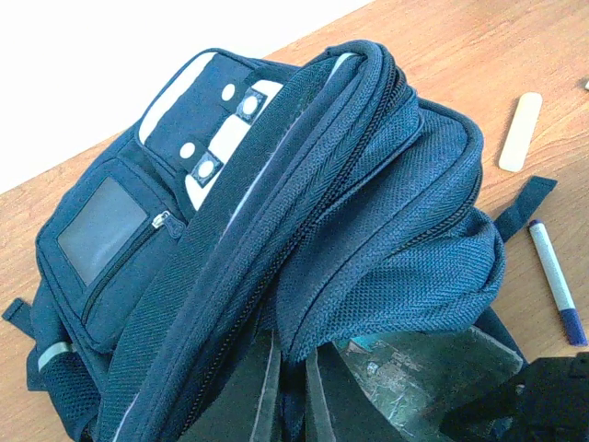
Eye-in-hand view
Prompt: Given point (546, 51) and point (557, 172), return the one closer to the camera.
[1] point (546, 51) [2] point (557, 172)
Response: [2] point (557, 172)

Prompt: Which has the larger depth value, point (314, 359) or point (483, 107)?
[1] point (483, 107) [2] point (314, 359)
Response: [1] point (483, 107)

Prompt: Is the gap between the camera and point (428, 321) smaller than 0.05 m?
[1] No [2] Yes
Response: [1] No

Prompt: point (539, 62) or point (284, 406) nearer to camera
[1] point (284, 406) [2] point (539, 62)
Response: [1] point (284, 406)

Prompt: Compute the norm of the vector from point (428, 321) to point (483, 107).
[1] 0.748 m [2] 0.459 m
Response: [2] 0.459 m

